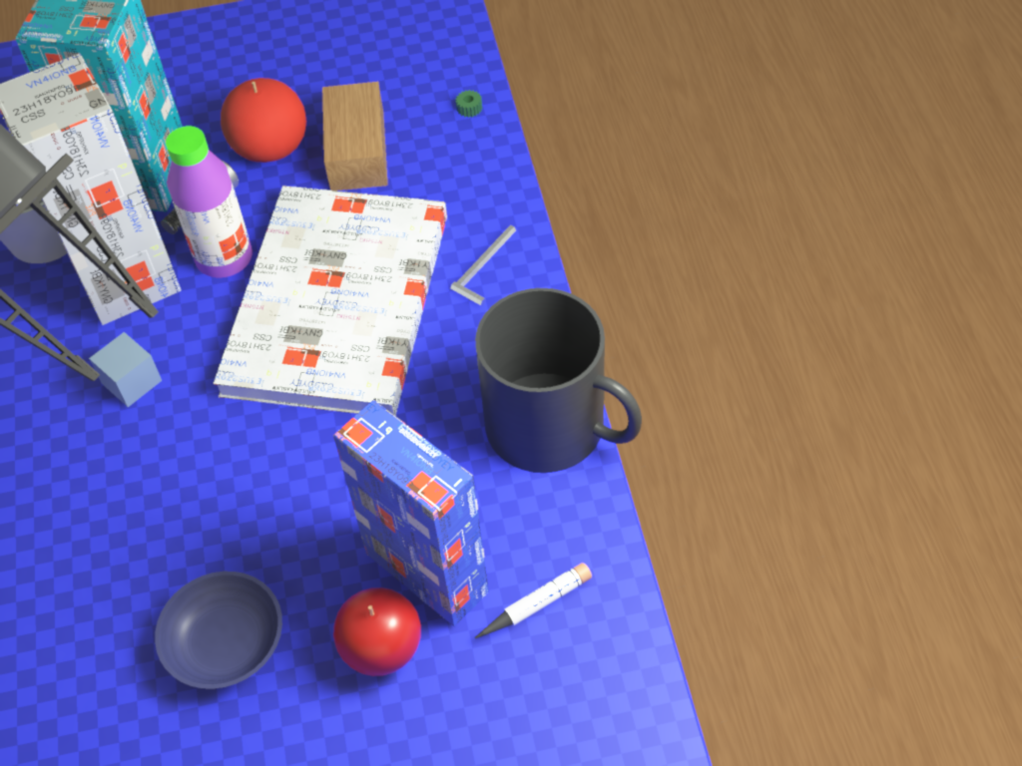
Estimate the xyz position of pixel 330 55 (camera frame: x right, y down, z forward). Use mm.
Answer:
(-171, -311, 1343)

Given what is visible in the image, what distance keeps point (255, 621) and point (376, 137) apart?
1.465ft

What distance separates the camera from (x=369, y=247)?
118.0 cm

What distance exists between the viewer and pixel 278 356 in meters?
1.12

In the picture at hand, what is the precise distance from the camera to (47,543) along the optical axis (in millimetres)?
1056

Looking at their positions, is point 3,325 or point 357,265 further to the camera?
point 357,265

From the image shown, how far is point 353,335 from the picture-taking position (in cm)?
112.9

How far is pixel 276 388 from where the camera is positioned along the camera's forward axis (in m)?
1.10

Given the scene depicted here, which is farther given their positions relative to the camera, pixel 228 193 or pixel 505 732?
pixel 228 193

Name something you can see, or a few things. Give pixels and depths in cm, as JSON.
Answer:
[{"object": "hex key", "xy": [478, 265], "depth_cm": 118.0}, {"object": "bottle", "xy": [207, 204], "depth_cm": 112.2}]

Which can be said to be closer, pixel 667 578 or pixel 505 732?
pixel 505 732

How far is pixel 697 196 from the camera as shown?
7.368ft

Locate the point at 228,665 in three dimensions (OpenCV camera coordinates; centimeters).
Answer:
(-19.7, 19.7, 98.9)

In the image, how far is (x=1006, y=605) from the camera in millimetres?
1824

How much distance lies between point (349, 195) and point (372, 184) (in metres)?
0.04

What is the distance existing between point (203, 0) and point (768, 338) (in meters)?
1.23

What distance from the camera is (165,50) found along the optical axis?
4.456 ft

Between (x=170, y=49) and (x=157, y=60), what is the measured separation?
0.19m
